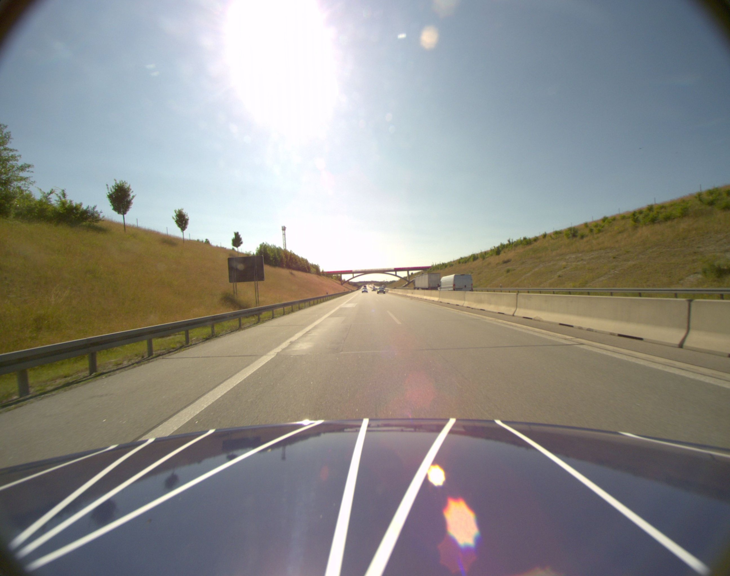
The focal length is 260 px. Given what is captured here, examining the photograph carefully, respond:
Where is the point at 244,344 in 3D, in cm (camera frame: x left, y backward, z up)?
(382, -804, -169)

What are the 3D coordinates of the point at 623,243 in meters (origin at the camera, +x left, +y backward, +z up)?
(-33.02, -32.96, 6.11)

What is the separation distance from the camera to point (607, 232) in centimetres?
3961

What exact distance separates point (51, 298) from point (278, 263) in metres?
64.0

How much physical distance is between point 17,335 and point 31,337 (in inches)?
22.3

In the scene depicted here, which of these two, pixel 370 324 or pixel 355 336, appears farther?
pixel 370 324

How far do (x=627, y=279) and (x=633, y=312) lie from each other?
26.9 metres

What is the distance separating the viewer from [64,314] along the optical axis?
9932 mm

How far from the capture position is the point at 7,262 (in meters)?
11.5

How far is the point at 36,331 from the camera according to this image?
840 cm

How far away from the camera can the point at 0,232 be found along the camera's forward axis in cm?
1313

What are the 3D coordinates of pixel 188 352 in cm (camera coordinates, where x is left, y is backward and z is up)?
(502, -724, -175)

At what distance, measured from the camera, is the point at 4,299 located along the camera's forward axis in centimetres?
934

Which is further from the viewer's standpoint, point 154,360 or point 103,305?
point 103,305

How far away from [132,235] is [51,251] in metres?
13.7

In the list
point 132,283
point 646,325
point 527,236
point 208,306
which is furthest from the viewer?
point 527,236

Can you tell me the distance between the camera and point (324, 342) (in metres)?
7.82

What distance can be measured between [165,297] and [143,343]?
37.6ft

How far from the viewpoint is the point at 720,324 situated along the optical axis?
15.7 ft

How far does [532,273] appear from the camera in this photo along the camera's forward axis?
43036 mm

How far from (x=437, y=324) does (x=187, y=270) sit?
23.6 m

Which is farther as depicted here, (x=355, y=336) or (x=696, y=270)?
(x=696, y=270)

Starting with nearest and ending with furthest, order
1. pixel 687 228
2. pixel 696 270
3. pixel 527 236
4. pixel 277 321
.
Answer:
1. pixel 277 321
2. pixel 696 270
3. pixel 687 228
4. pixel 527 236
